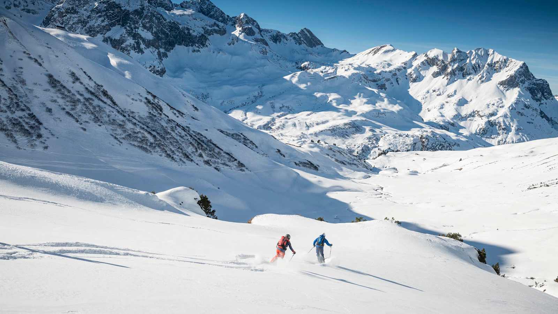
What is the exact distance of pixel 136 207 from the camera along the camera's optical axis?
2678 cm

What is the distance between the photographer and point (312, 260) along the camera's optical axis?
1886cm

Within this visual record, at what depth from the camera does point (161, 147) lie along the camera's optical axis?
55438 millimetres

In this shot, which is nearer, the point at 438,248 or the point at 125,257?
the point at 125,257

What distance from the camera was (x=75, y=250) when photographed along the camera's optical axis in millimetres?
11016

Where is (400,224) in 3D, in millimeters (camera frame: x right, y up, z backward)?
(18387, -10238, -47969)

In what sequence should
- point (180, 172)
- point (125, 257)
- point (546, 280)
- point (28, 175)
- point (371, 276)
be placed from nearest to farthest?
1. point (125, 257)
2. point (371, 276)
3. point (28, 175)
4. point (546, 280)
5. point (180, 172)

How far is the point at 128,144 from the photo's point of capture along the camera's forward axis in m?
51.1

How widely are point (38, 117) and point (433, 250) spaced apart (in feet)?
170

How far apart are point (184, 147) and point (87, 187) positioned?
111ft

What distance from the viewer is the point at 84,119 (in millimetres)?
49344

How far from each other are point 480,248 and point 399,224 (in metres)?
10.5

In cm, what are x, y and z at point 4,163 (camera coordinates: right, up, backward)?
(-2269, -50, -2612)

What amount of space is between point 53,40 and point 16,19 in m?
7.70

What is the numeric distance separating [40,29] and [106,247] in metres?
73.0

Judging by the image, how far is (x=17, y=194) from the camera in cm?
2092

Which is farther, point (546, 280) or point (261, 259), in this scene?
point (546, 280)

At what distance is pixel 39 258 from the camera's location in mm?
9227

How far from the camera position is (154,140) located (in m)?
55.8

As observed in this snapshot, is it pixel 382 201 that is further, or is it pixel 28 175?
pixel 382 201

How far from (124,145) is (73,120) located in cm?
784

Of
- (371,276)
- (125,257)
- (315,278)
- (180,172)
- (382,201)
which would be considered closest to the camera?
(125,257)

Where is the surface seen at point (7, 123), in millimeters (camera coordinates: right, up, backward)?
(-34724, 4260, -40438)
